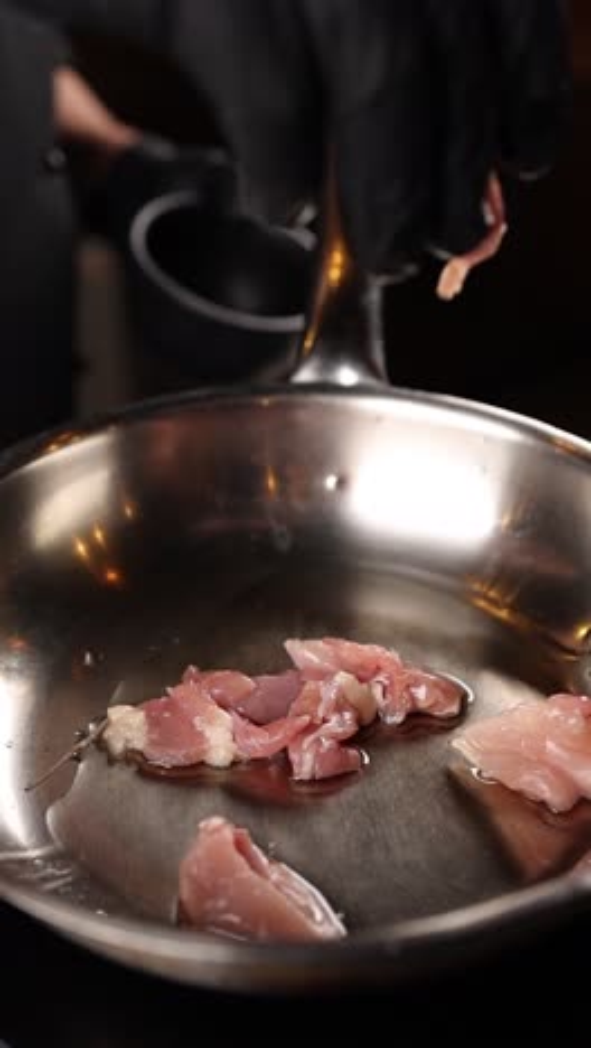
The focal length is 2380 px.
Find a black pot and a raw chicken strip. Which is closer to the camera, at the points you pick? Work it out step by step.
Black pot: pixel (218, 289), depth ≈ 148.0 cm
Raw chicken strip: pixel (381, 677), depth ≈ 97.0 cm
Comparison: 97.0 < 148.0
Closer to the camera: raw chicken strip
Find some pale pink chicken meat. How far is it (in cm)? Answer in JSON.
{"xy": [283, 710], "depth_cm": 97.0}
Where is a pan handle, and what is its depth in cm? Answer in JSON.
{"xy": [341, 314], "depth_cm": 111.5}
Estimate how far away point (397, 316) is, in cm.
155.2
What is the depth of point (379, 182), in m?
0.984
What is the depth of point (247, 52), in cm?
94.7
